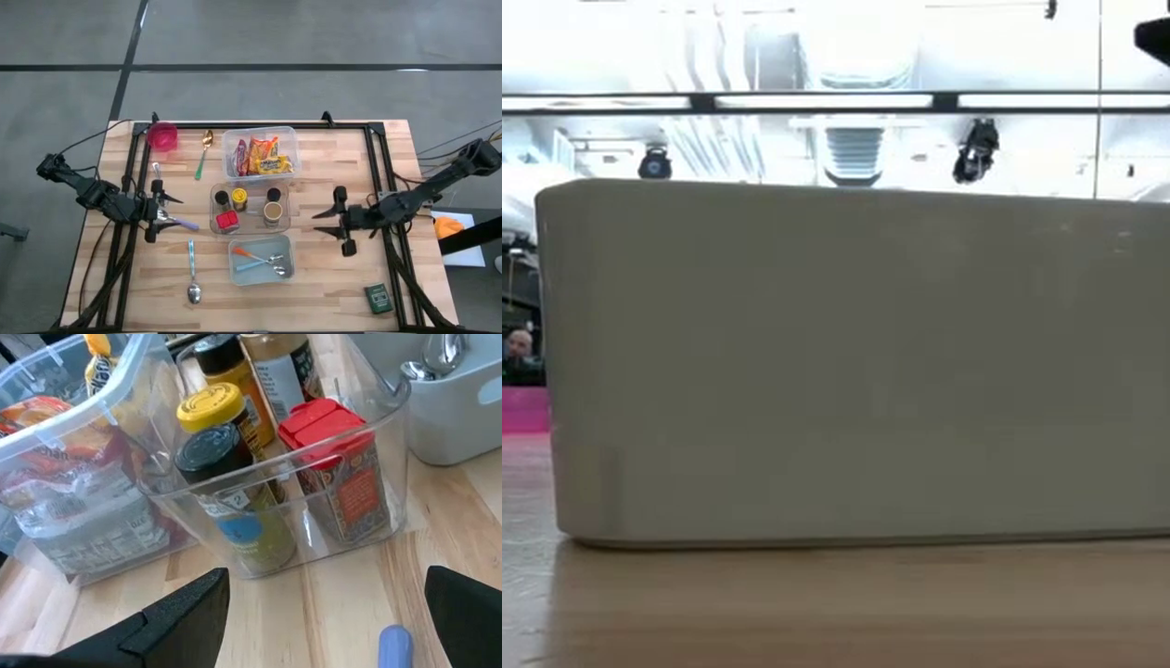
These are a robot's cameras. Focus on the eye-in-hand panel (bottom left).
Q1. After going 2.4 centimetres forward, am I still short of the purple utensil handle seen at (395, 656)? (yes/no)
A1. yes

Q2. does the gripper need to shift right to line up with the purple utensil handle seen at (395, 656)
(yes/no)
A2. yes

